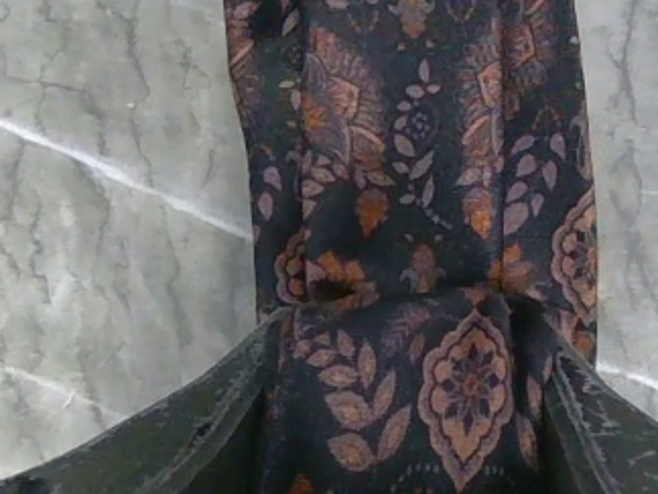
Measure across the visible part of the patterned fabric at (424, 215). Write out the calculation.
Physical span ≈ 6.0 cm
Edges: (254, 229), (593, 203)
Span in pixels = √((593 − 254)² + (229 − 203)²) = 340 px
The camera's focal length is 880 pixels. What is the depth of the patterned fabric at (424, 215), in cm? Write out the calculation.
Distance = focal length × physical span / span in pixels = 880 × 6.0 / 340 = 15.5 cm
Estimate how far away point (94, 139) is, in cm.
16.2
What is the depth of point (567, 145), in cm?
15.3
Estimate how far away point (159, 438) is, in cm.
9.6
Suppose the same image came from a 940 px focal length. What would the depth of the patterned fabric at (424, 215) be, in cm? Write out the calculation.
Distance = focal length × physical span / span in pixels = 940 × 6.0 / 340 = 16.6 cm
